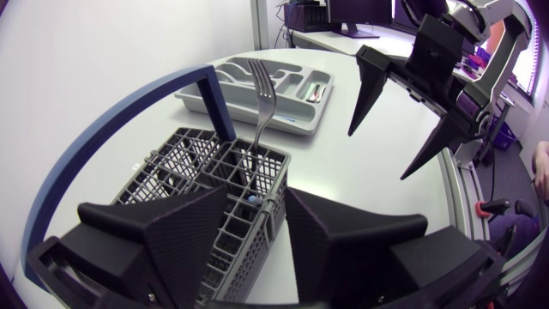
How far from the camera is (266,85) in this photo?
0.170 metres

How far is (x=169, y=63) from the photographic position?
670mm

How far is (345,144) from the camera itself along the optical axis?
0.358 m

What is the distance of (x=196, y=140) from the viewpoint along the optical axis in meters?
0.213

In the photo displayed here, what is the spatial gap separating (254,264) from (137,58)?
69.8 centimetres

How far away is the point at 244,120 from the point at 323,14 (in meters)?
1.161

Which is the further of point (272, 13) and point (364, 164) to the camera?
point (272, 13)

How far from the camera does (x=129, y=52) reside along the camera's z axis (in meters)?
0.489

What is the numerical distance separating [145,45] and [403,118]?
843mm

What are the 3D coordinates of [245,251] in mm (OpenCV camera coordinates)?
(-15, 78, 120)

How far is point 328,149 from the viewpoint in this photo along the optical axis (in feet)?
1.149

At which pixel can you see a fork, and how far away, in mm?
[261,94], 180 mm

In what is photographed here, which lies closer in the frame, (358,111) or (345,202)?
(358,111)

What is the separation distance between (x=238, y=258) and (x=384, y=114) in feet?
1.527

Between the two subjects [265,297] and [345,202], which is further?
[345,202]

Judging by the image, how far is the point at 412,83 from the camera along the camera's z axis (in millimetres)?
157

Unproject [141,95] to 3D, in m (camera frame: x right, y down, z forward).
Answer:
(-0.072, -0.026, 0.094)

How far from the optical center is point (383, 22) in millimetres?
1077
